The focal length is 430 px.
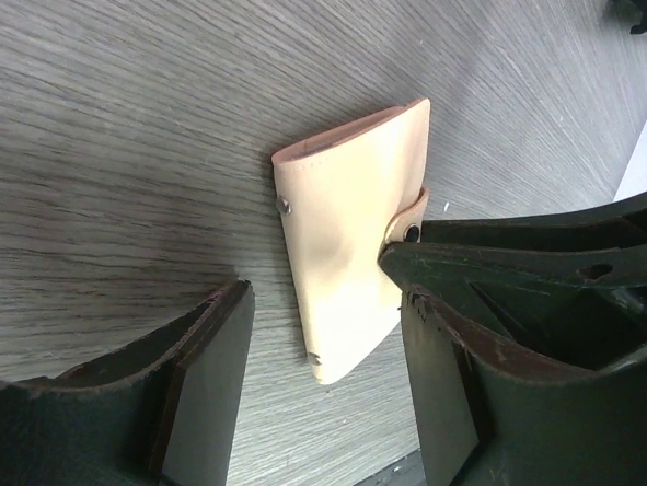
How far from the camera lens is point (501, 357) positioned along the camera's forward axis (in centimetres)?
8.2

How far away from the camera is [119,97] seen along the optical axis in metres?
0.105

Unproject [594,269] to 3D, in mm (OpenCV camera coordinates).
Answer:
(83, 8, 128)

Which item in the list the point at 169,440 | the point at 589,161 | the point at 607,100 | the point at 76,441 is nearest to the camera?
the point at 76,441

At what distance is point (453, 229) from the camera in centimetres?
18.6

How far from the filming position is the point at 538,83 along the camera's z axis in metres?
0.282

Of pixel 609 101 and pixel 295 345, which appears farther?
pixel 609 101

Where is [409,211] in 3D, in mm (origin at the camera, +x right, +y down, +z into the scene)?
(36, -13, 179)

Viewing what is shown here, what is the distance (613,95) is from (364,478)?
437 millimetres

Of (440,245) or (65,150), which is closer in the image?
(65,150)

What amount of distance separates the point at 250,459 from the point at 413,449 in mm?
195

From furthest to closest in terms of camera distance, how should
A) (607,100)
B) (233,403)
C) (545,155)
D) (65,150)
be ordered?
(607,100) > (545,155) > (233,403) > (65,150)

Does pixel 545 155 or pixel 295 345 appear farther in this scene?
pixel 545 155

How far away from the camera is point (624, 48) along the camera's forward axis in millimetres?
401

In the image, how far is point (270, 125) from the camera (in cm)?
13.9

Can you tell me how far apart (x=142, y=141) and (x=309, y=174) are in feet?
0.163

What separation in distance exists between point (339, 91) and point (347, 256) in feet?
0.201

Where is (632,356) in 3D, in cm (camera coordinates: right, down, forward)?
(9.0, 3.3, 12.2)

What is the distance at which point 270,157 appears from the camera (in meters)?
0.144

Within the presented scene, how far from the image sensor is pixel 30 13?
0.088m

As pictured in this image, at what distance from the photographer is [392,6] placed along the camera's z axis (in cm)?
16.1

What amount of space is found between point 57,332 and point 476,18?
0.708 ft
